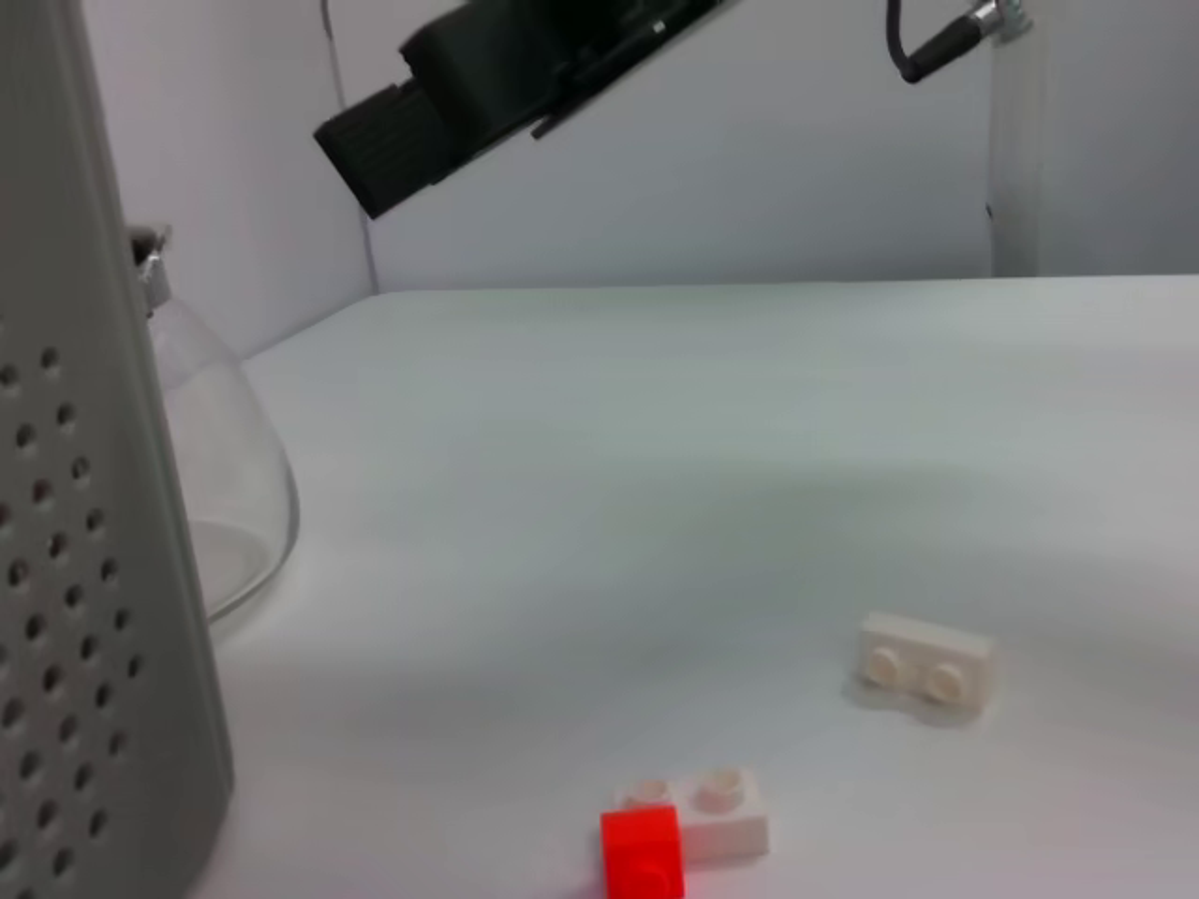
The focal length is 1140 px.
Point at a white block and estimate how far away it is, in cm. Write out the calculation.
Pixel: (939, 663)
Edge pixels: (861, 646), (994, 677)
Span in the image = √((994 − 861)² + (677 − 646)²) = 137 px
True span ≈ 3.3 cm
Distance = focal length × true span / span in the image = 1140 × 3.3 / 137 = 27.5 cm
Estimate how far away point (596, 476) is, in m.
0.437
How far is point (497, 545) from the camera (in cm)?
38.9
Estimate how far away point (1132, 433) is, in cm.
42.3
